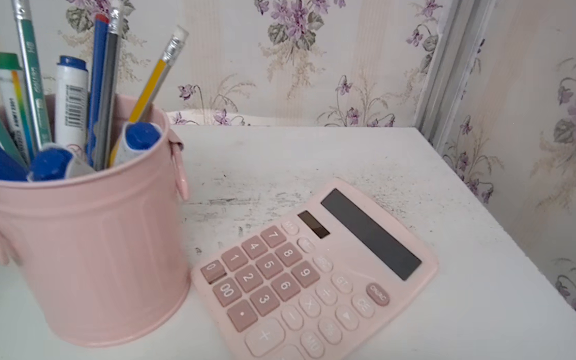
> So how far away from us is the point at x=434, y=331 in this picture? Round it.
It's 9 inches away.
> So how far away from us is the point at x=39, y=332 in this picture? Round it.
It's 9 inches away.
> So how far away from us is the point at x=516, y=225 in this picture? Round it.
It's 16 inches away.
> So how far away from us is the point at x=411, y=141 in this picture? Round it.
It's 19 inches away.
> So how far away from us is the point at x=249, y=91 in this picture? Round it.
It's 20 inches away.
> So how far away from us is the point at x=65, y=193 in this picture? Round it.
It's 7 inches away.
